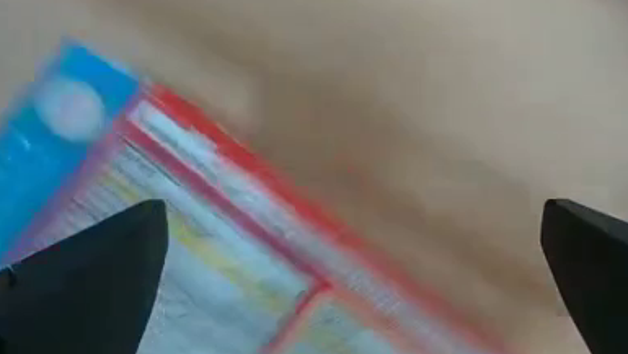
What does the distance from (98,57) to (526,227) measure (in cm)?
12.2

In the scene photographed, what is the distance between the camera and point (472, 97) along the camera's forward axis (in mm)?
139

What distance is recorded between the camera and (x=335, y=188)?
0.458 ft

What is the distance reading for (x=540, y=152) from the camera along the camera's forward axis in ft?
0.455

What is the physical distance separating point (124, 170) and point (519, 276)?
0.351ft

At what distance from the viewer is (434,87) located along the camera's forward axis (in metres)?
0.139

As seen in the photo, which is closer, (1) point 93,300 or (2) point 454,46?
(1) point 93,300

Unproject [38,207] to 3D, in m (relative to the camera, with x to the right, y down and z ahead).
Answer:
(-0.073, 0.008, 0.142)

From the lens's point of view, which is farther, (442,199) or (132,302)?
(442,199)

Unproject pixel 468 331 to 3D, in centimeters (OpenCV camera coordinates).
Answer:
(4.0, 4.0, 13.9)

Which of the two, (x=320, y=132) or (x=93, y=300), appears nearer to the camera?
(x=93, y=300)

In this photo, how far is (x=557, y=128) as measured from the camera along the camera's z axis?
139 millimetres

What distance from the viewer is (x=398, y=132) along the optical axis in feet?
0.458

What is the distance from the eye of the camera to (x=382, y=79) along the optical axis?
0.140 metres

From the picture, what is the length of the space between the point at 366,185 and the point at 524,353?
0.059 metres

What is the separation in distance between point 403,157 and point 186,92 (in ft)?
0.197

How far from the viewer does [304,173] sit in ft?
0.459

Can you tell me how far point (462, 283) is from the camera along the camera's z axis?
0.456ft

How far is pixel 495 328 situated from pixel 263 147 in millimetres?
76

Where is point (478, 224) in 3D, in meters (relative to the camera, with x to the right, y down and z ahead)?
(0.043, 0.012, 0.139)

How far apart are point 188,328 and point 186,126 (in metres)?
0.053
